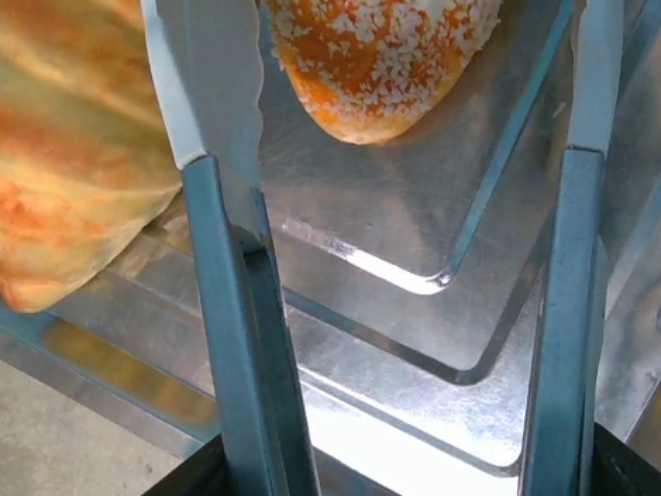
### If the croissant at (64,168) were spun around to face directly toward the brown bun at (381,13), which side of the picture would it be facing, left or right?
right

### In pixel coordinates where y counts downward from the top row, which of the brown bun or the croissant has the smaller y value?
the brown bun

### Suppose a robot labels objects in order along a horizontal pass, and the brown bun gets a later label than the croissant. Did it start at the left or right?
left

